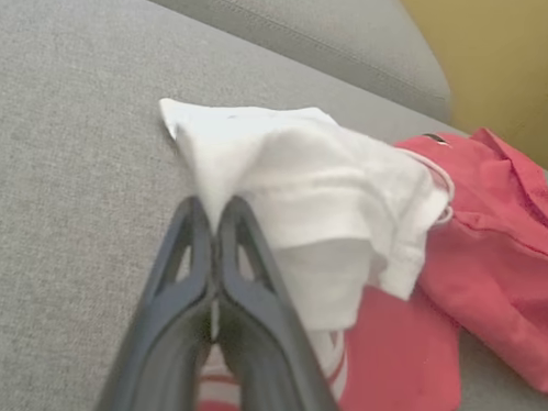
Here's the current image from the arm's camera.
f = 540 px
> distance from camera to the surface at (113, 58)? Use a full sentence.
Relative to the camera, the surface at (113, 58) sits at a depth of 307mm.
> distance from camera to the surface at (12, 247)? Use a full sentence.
Relative to the camera, the surface at (12, 247) sits at a depth of 192mm.
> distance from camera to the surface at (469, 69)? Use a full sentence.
Relative to the camera, the surface at (469, 69) sits at a depth of 826mm.
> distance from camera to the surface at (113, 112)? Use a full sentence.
Relative to the camera, the surface at (113, 112) sits at a depth of 272mm.
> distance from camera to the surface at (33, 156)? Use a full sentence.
Relative to the camera, the surface at (33, 156) sits at a depth of 224mm.
